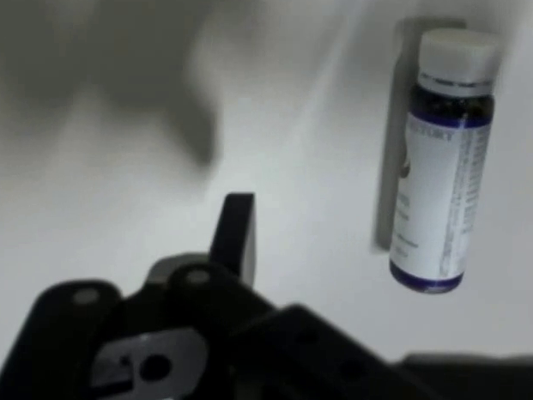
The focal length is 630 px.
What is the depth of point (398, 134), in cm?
20.2
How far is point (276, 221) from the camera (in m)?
0.204
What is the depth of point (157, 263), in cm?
18.2
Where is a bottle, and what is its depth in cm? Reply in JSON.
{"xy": [449, 117], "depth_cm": 18.3}
